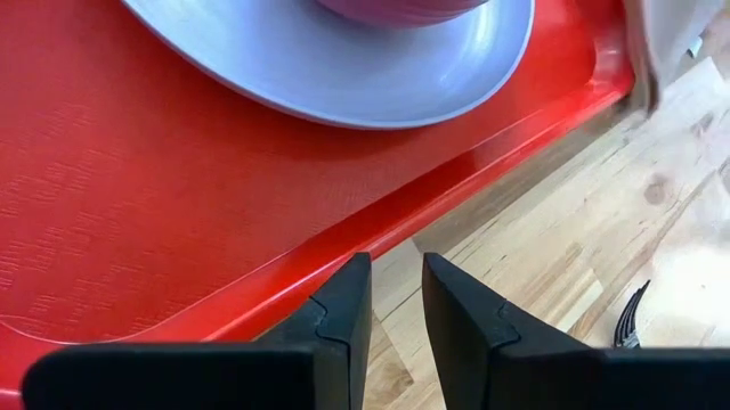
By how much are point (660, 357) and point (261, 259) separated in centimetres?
15.2

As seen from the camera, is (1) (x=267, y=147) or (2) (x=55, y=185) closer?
(2) (x=55, y=185)

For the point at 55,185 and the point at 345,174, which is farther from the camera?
the point at 345,174

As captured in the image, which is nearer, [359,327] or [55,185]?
[359,327]

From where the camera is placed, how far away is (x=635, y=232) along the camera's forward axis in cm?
28.1

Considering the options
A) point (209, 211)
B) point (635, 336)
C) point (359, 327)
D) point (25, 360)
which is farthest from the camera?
point (635, 336)

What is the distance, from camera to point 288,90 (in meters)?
0.181

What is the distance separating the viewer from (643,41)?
0.949 ft

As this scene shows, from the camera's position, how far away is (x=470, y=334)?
0.229 feet

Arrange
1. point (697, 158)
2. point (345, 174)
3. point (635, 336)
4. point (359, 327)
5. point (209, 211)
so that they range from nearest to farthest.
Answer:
point (359, 327) < point (209, 211) < point (345, 174) < point (635, 336) < point (697, 158)

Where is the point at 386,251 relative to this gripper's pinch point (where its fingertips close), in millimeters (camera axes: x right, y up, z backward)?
(-2, -2, -65)

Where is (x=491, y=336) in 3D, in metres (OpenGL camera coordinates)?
(0.021, -0.022, -0.062)

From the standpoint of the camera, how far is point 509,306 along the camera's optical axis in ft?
0.235

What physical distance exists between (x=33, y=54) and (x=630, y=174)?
0.375 meters

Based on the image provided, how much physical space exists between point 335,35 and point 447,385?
180mm

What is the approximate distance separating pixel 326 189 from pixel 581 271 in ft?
0.607

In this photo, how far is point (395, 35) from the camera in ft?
0.699

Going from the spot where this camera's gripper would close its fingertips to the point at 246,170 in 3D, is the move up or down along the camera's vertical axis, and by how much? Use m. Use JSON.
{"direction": "up", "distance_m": 0.036}

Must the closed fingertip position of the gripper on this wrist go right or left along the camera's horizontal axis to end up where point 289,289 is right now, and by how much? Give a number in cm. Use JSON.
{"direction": "left", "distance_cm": 4.2}

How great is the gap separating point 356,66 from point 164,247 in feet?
0.428

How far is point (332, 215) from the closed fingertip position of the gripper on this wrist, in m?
0.082

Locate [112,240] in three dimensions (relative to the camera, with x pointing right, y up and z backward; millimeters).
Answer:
(-101, -13, -144)

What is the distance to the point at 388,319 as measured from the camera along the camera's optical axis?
0.187 m

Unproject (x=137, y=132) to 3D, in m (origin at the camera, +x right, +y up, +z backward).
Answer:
(-0.098, 0.032, -0.156)

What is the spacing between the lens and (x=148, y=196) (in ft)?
0.501

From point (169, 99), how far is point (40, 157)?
0.053m

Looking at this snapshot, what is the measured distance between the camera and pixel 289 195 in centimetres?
17.8
